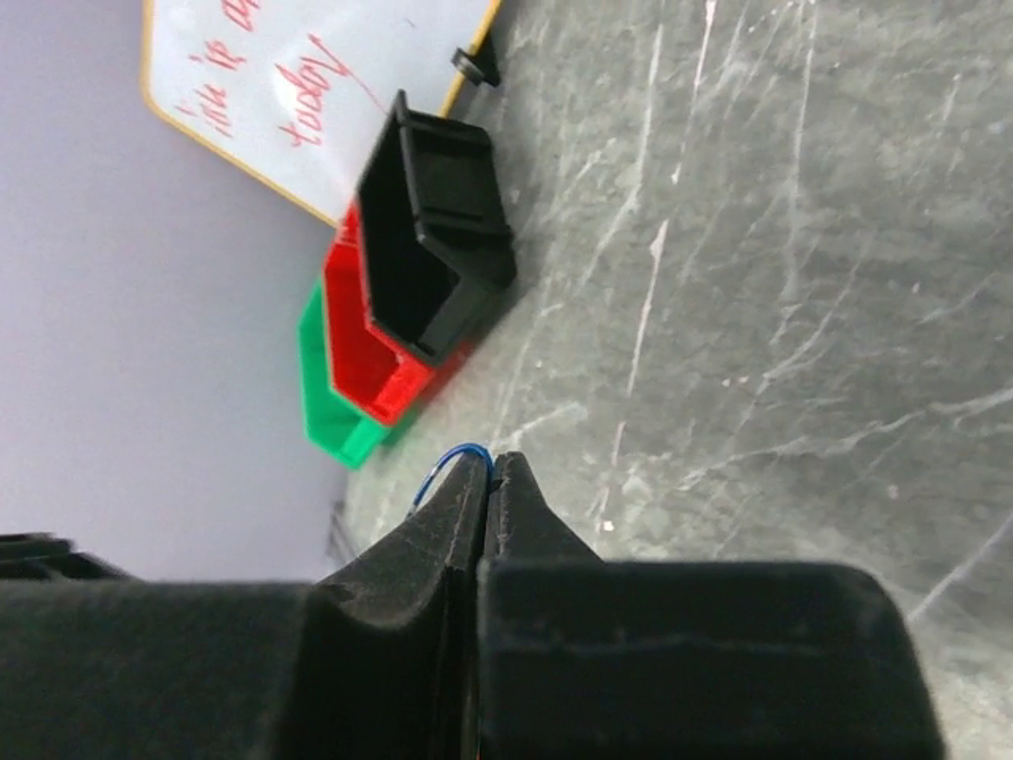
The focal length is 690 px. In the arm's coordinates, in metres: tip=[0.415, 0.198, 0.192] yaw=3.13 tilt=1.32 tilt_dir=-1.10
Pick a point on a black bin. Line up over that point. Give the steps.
Black bin: pixel (467, 238)
Going straight down, the gripper lands at: (963, 472)
Offset right in the picture ≈ -0.295 m
Offset up in the picture ≈ 0.173 m
Picture right, in the arm's axes = (cos(yaw), sin(yaw)) = (cos(3.13), sin(3.13)) = (-1.000, 0.012)
Picture up, in the arm's axes = (-sin(yaw), cos(yaw)) = (-0.012, -1.000)
Move = offset right × picture right + offset up × picture up = -0.295 × (-1.000, 0.012) + 0.173 × (-0.012, -1.000) = (0.293, -0.177) m
Goal = tip + move = (0.415, 0.198) + (0.293, -0.177) = (0.708, 0.021) m
Distance to move = √(0.293² + (-0.177)²) = 0.342 m
Lined up already (within 0.02 m)? 0.342 ≥ 0.02, so no
